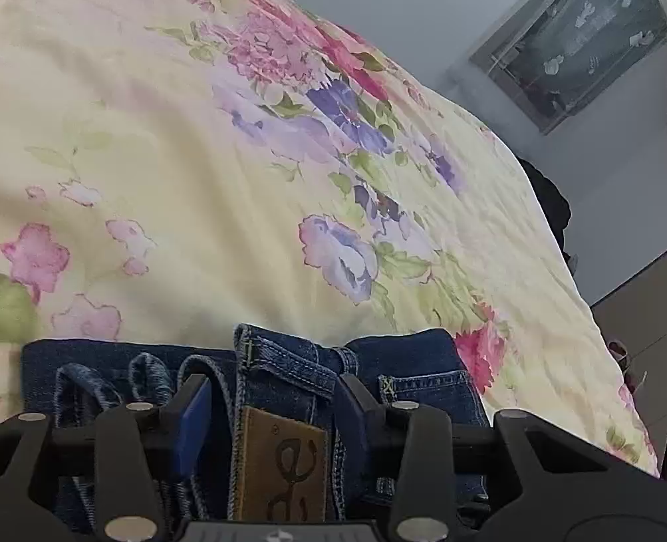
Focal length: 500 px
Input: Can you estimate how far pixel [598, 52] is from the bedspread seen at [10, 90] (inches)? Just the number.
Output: 105.3
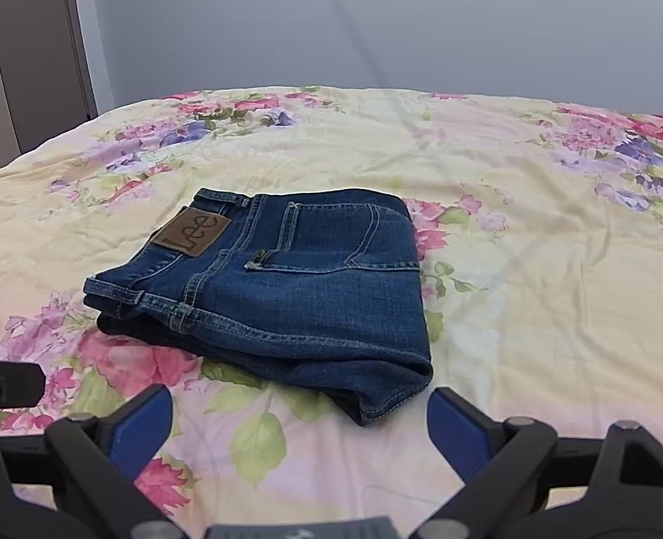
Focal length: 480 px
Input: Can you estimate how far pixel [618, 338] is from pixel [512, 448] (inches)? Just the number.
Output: 12.9
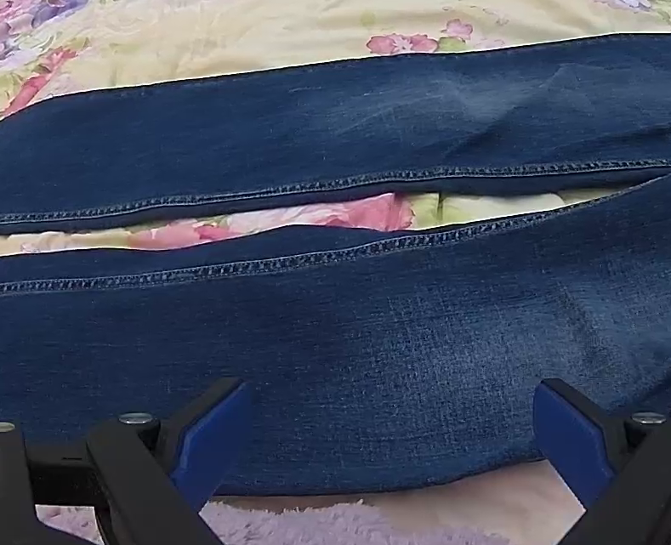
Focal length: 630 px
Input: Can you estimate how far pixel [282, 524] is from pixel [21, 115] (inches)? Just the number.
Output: 17.8
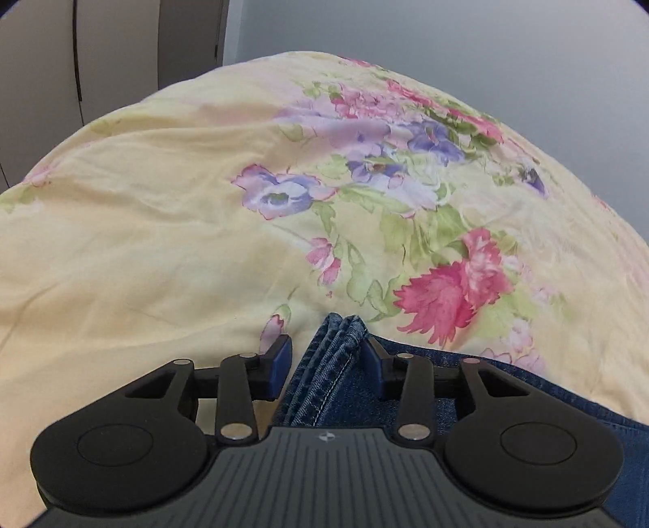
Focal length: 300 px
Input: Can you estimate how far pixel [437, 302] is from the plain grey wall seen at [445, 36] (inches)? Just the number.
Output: 70.2
